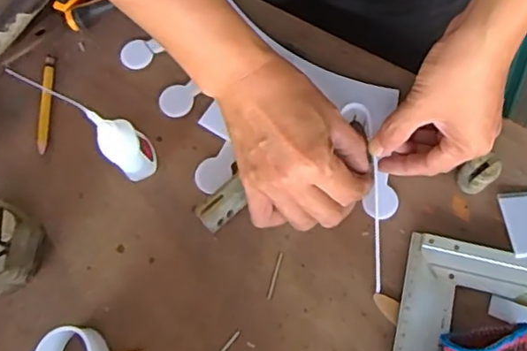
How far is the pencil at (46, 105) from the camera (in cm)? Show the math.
Opposite edges: (50, 56), (40, 155)
Real size parallel to the image plane: about 9.0 cm
Apparent size = sqrt((50 - 40)^2 + (155 - 56)^2) = 100 px
Focal length: about 570 px
Depth = focal length * real size / apparent size = 570 * 9.0 / 100 = 51.3 cm
